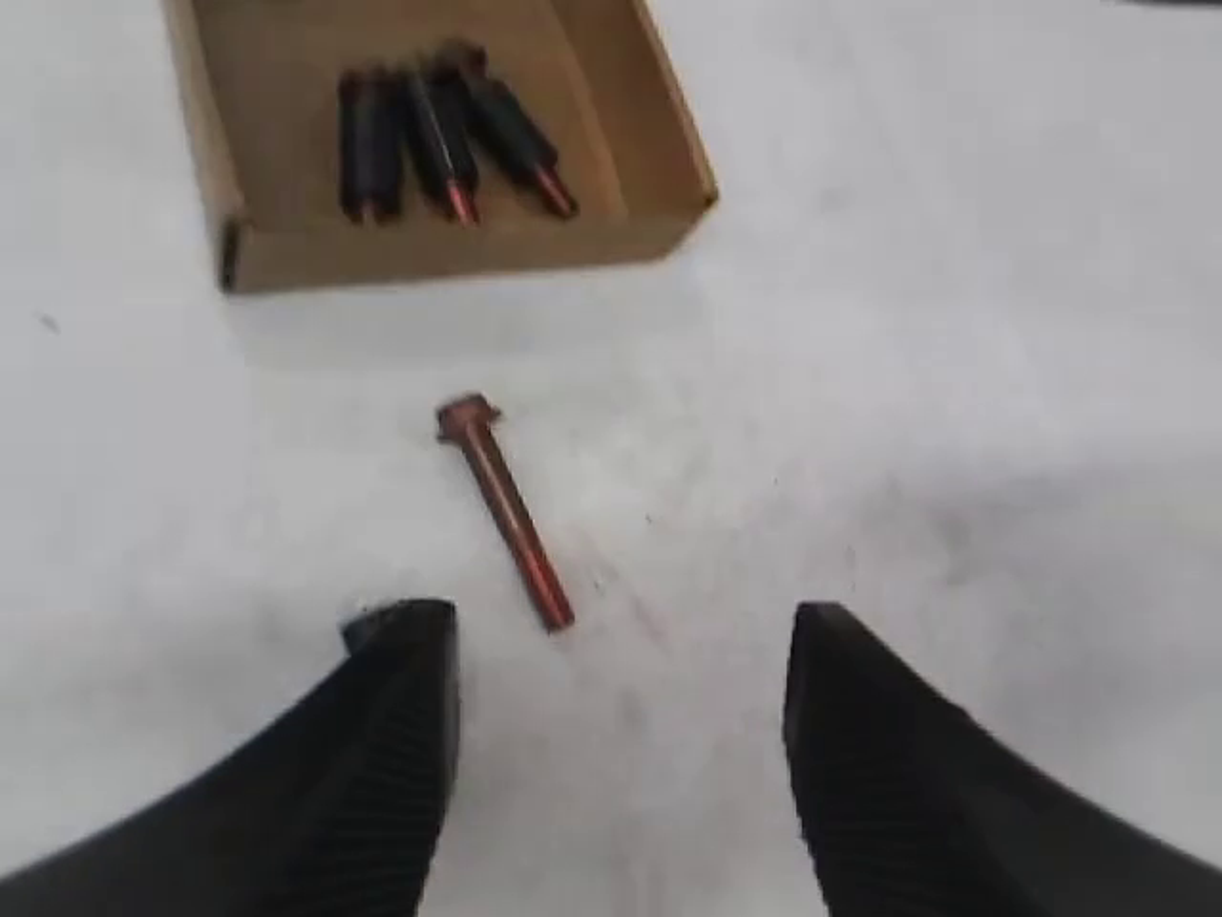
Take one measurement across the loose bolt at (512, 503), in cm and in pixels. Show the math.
Actual size ≈ 7.3 cm
Opposite edges: (454, 400), (574, 613)
Size in pixels = √((574 − 454)² + (613 − 400)²) = 244 px
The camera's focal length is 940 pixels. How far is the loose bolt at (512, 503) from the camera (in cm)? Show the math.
Depth = focal length × actual size / size in pixels = 940 × 7.3 / 244 = 28.1 cm
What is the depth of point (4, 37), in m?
0.290
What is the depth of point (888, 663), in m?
0.099
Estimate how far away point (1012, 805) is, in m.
0.074
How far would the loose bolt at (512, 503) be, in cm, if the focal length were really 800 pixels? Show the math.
Depth = focal length × actual size / size in pixels = 800 × 7.3 / 244 = 23.9 cm
